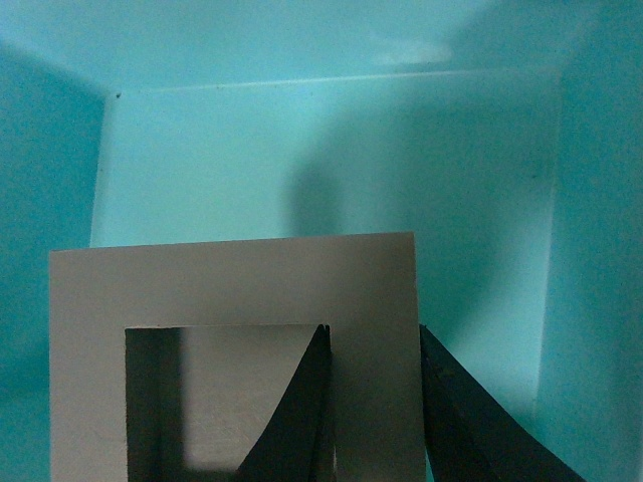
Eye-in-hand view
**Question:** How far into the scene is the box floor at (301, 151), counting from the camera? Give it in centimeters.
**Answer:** That's 24.2 cm.

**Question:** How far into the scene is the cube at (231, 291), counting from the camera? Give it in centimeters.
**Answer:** That's 9.4 cm.

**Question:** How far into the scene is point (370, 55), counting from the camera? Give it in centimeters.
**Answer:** That's 20.0 cm.

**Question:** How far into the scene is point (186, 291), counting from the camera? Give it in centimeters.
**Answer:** That's 9.5 cm.

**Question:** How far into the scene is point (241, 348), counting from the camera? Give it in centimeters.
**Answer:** That's 10.5 cm.

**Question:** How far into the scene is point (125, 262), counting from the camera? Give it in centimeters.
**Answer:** That's 9.7 cm.

